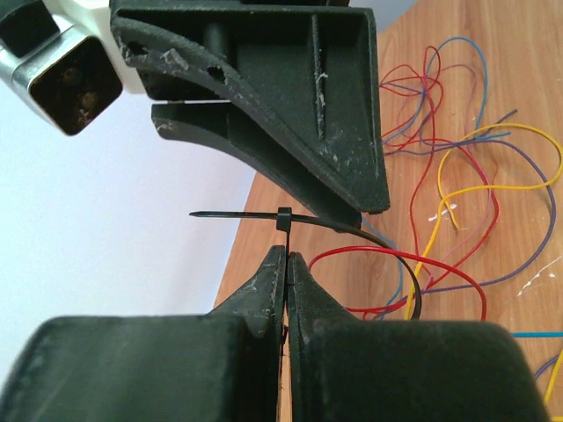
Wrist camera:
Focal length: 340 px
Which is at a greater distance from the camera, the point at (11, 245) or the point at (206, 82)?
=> The point at (11, 245).
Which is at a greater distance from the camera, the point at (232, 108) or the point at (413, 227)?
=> The point at (413, 227).
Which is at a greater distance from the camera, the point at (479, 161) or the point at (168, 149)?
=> The point at (168, 149).
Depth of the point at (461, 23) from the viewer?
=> 38.6 centimeters.
